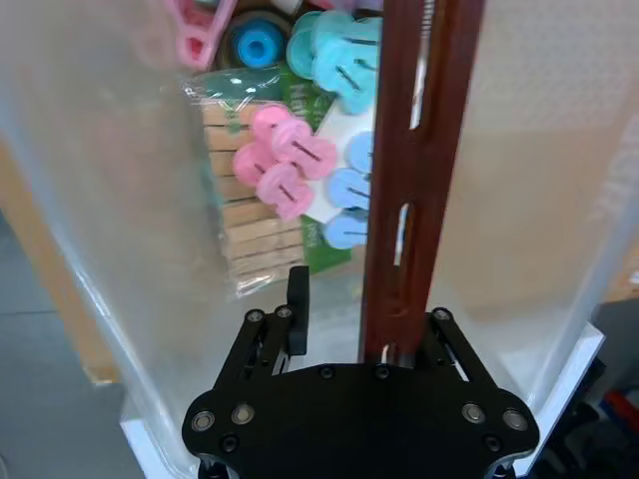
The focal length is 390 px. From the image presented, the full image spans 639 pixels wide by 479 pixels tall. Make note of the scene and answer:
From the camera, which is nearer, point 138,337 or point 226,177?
point 226,177

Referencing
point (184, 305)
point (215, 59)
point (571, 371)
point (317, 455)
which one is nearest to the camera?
point (317, 455)

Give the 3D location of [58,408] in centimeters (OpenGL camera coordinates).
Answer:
(-73.5, -47.9, -110.0)

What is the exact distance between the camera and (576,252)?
39.6 centimetres

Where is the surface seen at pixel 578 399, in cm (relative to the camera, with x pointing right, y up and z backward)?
(97.8, -59.9, -145.3)

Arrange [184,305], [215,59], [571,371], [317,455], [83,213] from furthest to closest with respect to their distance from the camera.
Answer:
[571,371] > [184,305] > [83,213] > [215,59] > [317,455]

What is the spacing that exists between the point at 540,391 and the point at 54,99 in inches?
22.11

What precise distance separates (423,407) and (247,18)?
0.201m

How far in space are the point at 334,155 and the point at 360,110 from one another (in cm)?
2.9

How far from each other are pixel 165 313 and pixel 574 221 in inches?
15.24

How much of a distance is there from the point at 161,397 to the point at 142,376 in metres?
0.027

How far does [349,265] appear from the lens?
0.295m

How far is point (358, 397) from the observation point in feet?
0.376

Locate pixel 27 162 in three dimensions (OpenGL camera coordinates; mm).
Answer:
(-189, 51, -252)

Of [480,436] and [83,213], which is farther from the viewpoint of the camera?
[83,213]

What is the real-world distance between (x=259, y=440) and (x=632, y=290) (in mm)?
515

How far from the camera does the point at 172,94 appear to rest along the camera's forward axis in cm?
23.7

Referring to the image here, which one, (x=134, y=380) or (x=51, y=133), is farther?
(x=134, y=380)

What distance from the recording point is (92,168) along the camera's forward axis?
261mm

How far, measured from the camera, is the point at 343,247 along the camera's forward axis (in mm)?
270

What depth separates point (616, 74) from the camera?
290mm

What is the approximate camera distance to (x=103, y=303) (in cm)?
32.2

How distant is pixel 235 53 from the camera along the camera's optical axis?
0.691ft
